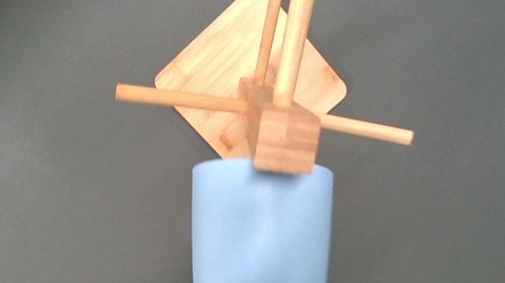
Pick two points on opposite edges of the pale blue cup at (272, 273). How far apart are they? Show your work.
Physical span ≈ 6.8 cm
Edge pixels: (193, 273), (326, 273)
Span in pixels = 326 − 193 = 133 px
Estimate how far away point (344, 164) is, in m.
0.54
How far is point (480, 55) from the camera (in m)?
0.51
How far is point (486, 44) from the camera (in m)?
0.51
